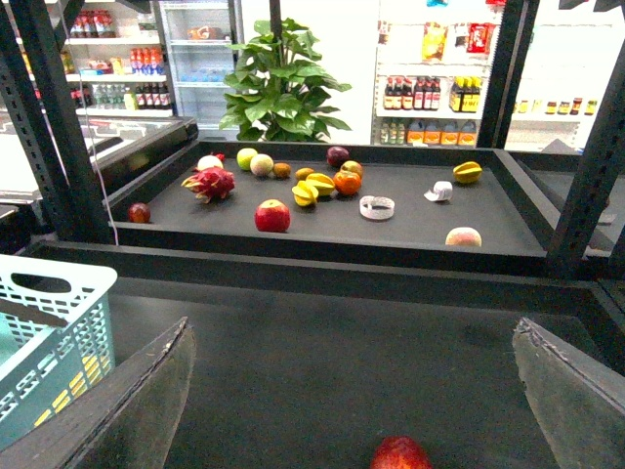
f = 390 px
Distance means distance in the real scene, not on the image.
line length the spot at (286, 302) to the spot at (518, 166)	931 millimeters
closer to camera (the spot at (136, 227) vs the spot at (349, 310))	the spot at (349, 310)
camera-nearest of the spot at (518, 166) and the spot at (597, 409)	the spot at (597, 409)
lens-to-spot at (342, 370) distance	632 millimeters
sensor-to-spot at (286, 302) distance	778 millimeters
